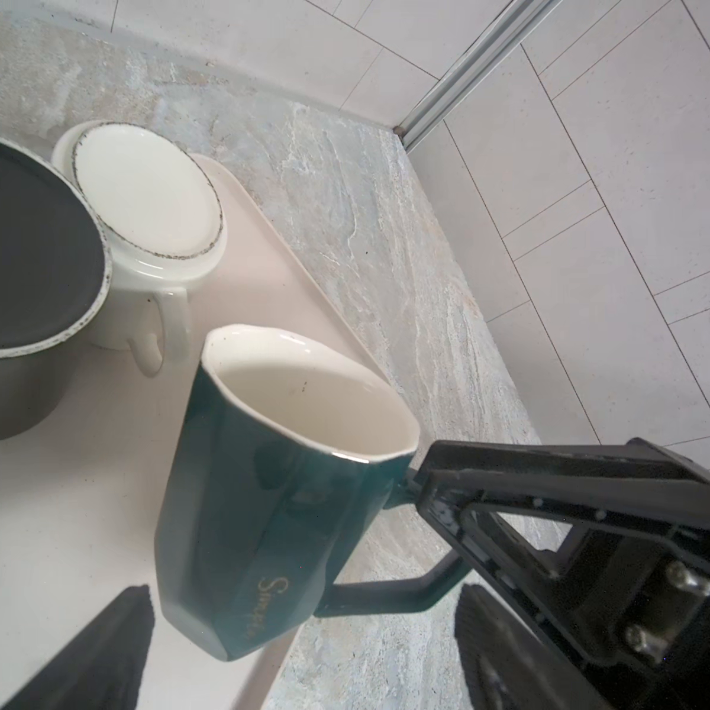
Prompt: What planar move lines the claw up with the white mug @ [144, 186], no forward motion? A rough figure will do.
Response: 72 mm left, 80 mm up

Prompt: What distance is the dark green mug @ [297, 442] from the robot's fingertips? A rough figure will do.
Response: 37 mm

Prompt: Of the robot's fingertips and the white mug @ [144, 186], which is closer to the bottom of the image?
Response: the robot's fingertips

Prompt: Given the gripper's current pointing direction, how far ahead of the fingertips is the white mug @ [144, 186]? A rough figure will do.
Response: 143 mm

